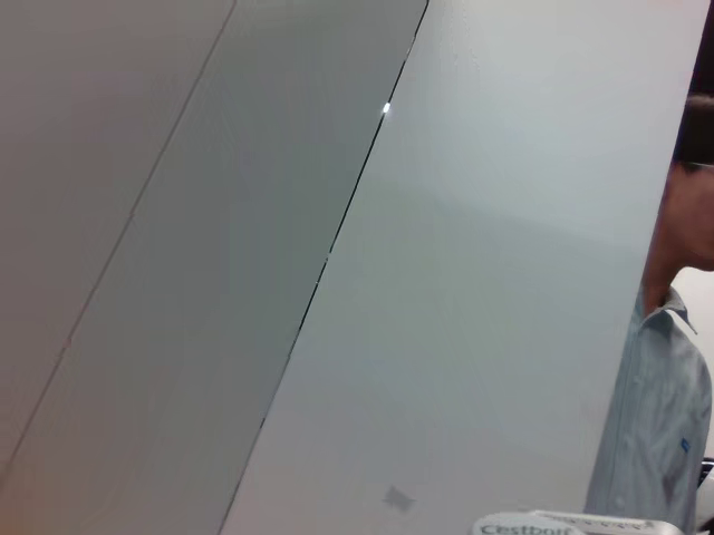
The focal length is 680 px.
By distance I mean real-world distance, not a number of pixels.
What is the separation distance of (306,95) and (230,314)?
25.9 cm

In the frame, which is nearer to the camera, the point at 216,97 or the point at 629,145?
the point at 216,97

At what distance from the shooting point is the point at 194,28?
0.57 metres

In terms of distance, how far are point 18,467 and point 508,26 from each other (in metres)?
0.88

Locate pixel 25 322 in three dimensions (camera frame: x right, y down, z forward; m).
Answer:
(-0.225, 0.037, 0.476)

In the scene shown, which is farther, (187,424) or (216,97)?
(187,424)

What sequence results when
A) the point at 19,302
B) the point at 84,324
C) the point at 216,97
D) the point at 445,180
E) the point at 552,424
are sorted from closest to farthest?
the point at 19,302 < the point at 84,324 < the point at 216,97 < the point at 552,424 < the point at 445,180

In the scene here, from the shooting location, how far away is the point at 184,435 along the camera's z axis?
28.03 inches

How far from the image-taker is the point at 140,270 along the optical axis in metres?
0.58

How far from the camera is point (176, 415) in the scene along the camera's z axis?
0.69 m

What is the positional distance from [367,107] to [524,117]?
0.23 metres

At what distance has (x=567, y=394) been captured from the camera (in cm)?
84.0

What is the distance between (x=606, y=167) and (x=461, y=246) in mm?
225

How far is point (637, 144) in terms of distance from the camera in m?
0.94

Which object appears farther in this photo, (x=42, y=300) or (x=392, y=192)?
(x=392, y=192)

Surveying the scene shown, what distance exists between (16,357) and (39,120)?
0.16 meters

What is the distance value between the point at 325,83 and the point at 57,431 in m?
0.48

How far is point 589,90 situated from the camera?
97.0 cm

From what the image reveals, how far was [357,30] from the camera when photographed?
0.84 m

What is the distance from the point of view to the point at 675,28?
3.214 ft

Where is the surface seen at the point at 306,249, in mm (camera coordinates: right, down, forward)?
(-57, -27, 879)

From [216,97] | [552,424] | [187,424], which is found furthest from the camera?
[552,424]

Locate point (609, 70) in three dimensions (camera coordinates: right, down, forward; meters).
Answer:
(0.369, -0.283, 0.974)
